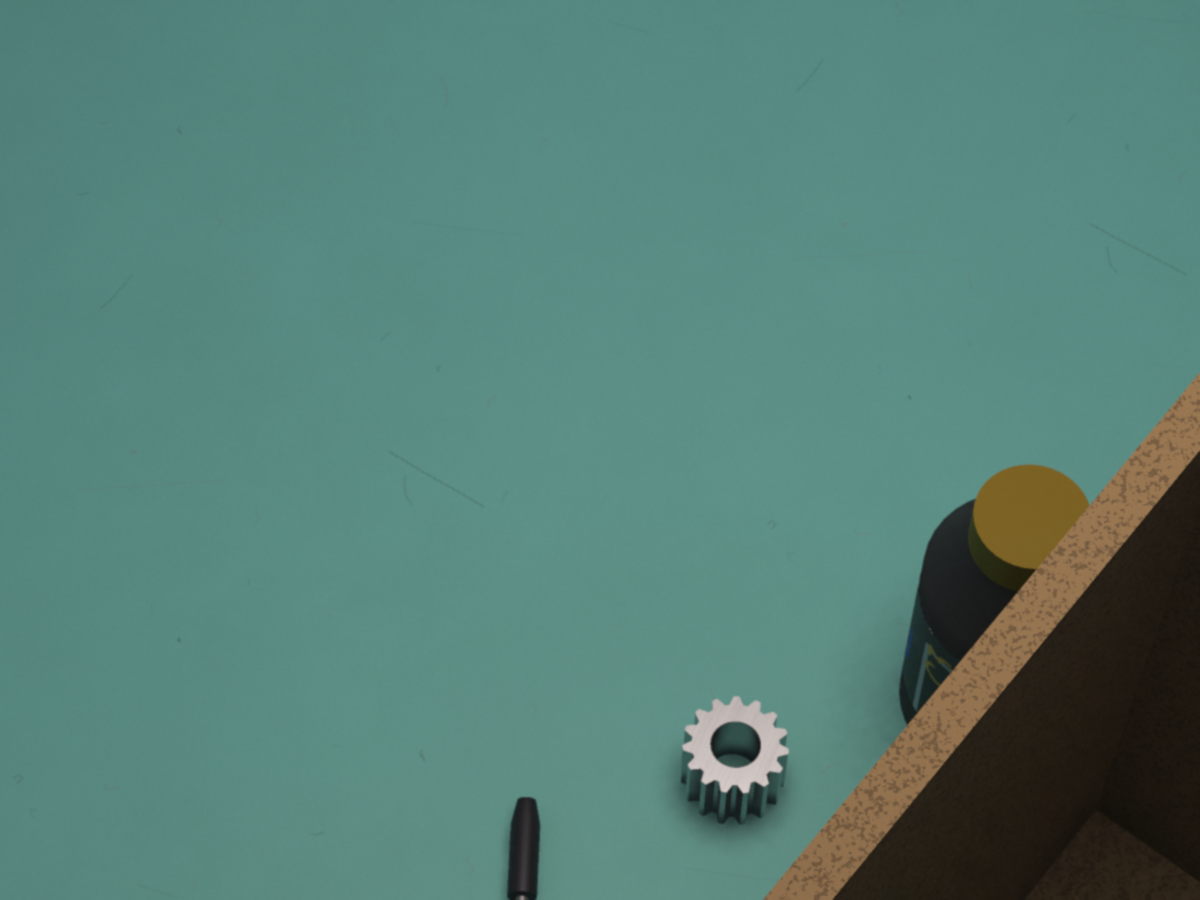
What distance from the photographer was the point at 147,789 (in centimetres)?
92.1

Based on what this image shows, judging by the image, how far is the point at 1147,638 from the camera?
0.816 m

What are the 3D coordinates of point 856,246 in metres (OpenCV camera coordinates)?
(0.077, -0.061, 1.010)

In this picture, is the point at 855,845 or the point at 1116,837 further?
the point at 1116,837

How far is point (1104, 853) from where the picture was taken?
0.910 m

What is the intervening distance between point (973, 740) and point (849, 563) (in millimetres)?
259

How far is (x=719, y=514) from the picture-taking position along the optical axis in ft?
3.164

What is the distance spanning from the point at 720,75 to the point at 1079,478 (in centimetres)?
17.6

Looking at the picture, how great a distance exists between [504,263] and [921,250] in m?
0.126

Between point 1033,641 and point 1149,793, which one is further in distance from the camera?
point 1149,793

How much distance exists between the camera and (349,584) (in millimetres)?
952

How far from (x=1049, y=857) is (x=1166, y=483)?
0.204 m

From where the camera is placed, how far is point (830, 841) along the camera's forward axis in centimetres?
67.7

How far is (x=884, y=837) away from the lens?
0.679 metres

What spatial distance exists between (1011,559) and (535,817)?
158mm

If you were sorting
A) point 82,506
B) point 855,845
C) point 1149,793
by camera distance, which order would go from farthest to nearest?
point 82,506 → point 1149,793 → point 855,845

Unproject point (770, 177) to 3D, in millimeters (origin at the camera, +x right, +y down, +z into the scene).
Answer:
(52, -83, 1022)

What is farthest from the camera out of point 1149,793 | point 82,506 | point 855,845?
point 82,506

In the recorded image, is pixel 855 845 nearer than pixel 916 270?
Yes

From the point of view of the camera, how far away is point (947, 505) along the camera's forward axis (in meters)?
0.966

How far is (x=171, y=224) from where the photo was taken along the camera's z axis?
39.85 inches

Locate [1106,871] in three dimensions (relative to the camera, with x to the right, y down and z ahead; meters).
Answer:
(0.137, 0.114, 0.907)

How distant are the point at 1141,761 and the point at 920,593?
0.073 m
